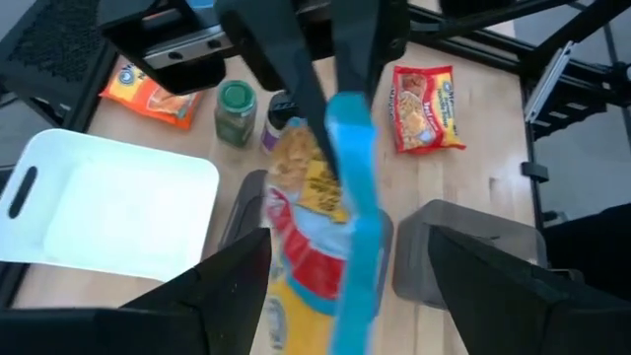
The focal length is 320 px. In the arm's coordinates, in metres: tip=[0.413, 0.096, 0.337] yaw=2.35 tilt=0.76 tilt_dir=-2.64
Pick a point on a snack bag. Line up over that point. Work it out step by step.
Snack bag: at (330, 201)
Spot straight below the gripper: (347, 236)
Gap right in the image: about -0.002 m
Gap up in the image: about 0.015 m
Image right, in the arm's axes = (cos(yaw), sin(yaw)) = (cos(2.35), sin(2.35)) = (-0.703, 0.711)
Image up, in the arm's axes = (-sin(yaw), cos(yaw)) = (-0.711, -0.703)
Move = gap right * image right + gap up * image up = -0.002 * (-0.703, 0.711) + 0.015 * (-0.711, -0.703) = (-0.009, -0.012) m
Target = tip + move = (0.413, 0.096) + (-0.009, -0.012) = (0.404, 0.084) m
Length of the move = sqrt((-0.009)^2 + (-0.012)^2) = 0.015 m
Already lined up (within 0.02 m)? 0.015 < 0.02, so yes
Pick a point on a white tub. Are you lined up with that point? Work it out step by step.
White tub: at (104, 206)
Spot straight below the gripper: (347, 236)
Gap right in the image: about -0.199 m
Gap up in the image: about 0.090 m
Image right, in the arm's axes = (cos(yaw), sin(yaw)) = (cos(2.35), sin(2.35)) = (-0.703, 0.711)
Image up, in the arm's axes = (-sin(yaw), cos(yaw)) = (-0.711, -0.703)
Move = gap right * image right + gap up * image up = -0.199 * (-0.703, 0.711) + 0.090 * (-0.711, -0.703) = (0.076, -0.205) m
Target = tip + move = (0.413, 0.096) + (0.076, -0.205) = (0.489, -0.109) m
Length of the move = sqrt(0.076^2 + (-0.205)^2) = 0.219 m
Lined up (within 0.02 m)? 0.219 >= 0.02, so no
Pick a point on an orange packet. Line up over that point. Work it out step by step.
Orange packet: at (148, 91)
Spot straight below the gripper: (347, 236)
Gap right in the image: about -0.172 m
Gap up in the image: about 0.246 m
Image right, in the arm's axes = (cos(yaw), sin(yaw)) = (cos(2.35), sin(2.35)) = (-0.703, 0.711)
Image up, in the arm's axes = (-sin(yaw), cos(yaw)) = (-0.711, -0.703)
Move = gap right * image right + gap up * image up = -0.172 * (-0.703, 0.711) + 0.246 * (-0.711, -0.703) = (-0.054, -0.295) m
Target = tip + move = (0.413, 0.096) + (-0.054, -0.295) = (0.359, -0.199) m
Length of the move = sqrt((-0.054)^2 + (-0.295)^2) = 0.300 m
Already lined up (within 0.02 m)? 0.300 >= 0.02, so no
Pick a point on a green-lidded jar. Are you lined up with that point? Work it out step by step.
Green-lidded jar: at (235, 111)
Spot straight below the gripper: (347, 236)
Gap right in the image: about -0.052 m
Gap up in the image: about 0.185 m
Image right, in the arm's axes = (cos(yaw), sin(yaw)) = (cos(2.35), sin(2.35)) = (-0.703, 0.711)
Image up, in the arm's axes = (-sin(yaw), cos(yaw)) = (-0.711, -0.703)
Move = gap right * image right + gap up * image up = -0.052 * (-0.703, 0.711) + 0.185 * (-0.711, -0.703) = (-0.095, -0.167) m
Target = tip + move = (0.413, 0.096) + (-0.095, -0.167) = (0.318, -0.071) m
Length of the move = sqrt((-0.095)^2 + (-0.167)^2) = 0.192 m
Lined up (within 0.02 m)? 0.192 >= 0.02, so no
